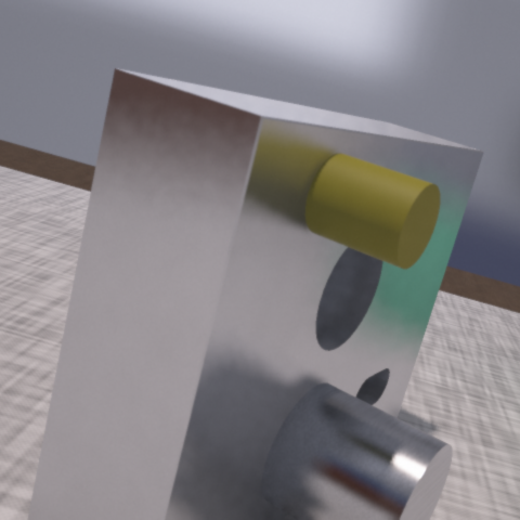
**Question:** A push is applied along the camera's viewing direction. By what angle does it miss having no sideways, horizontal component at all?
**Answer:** 75 degrees.

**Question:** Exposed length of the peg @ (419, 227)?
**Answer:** 1.1 inches.

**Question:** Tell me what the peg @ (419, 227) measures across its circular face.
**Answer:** 0.9 inches.

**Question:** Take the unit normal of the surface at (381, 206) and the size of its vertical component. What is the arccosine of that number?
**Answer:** 72 degrees.

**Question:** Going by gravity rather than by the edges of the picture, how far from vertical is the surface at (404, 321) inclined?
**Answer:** 0 degrees.

